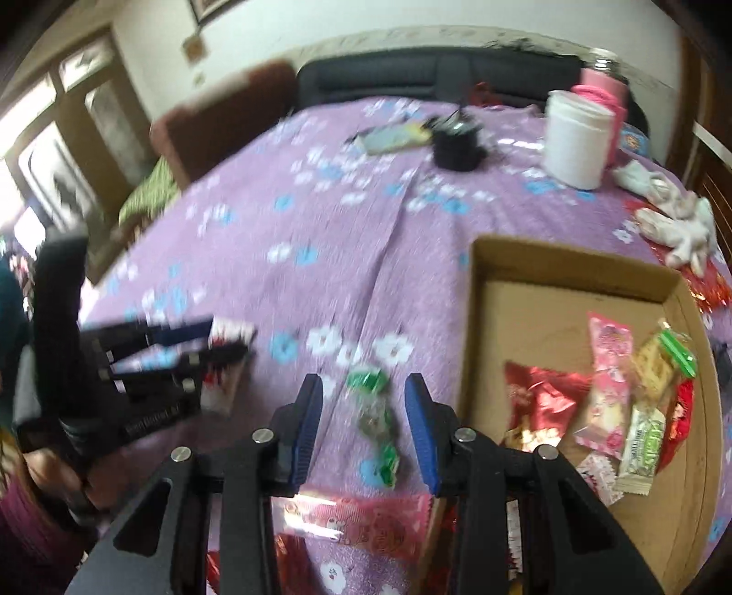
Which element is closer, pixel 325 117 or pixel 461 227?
pixel 461 227

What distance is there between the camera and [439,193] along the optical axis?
263mm

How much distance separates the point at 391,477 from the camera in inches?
5.08

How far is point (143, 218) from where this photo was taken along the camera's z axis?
1.430 meters

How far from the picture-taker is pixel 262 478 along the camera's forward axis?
2.38 inches

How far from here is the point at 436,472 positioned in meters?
0.066

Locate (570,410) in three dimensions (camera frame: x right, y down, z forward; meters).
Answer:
(0.101, 0.050, 0.104)

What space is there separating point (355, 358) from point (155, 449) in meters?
0.184

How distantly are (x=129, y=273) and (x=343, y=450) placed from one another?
398 mm

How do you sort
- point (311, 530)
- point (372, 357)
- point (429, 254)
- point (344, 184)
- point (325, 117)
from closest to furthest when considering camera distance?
point (311, 530) → point (372, 357) → point (429, 254) → point (344, 184) → point (325, 117)

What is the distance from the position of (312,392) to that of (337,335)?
0.307 ft

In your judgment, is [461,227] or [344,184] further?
[344,184]

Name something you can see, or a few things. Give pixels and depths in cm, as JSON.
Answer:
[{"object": "green-ended sweet", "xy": [378, 419], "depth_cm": 14.3}, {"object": "cardboard box", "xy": [572, 261], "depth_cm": 15.6}, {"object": "pink packet", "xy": [366, 522], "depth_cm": 10.8}]

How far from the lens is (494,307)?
0.593 ft

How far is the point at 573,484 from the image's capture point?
4.6 centimetres

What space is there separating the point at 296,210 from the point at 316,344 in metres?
0.174

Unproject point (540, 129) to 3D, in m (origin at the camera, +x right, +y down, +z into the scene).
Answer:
(0.289, -0.292, 0.324)

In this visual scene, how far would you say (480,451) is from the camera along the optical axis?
0.217ft
